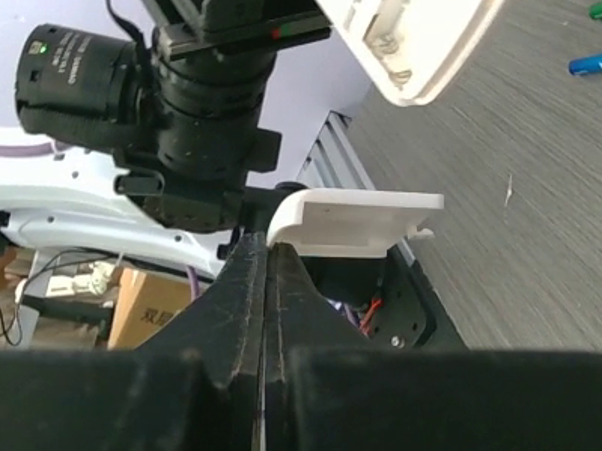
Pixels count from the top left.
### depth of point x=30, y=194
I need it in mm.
407mm.

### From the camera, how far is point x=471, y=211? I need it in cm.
45.5cm.

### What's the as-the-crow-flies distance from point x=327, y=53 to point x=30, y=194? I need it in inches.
17.0in.

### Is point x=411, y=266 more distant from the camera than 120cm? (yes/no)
No.

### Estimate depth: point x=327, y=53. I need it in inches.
28.4in.

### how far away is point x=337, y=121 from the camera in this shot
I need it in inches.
29.5in.

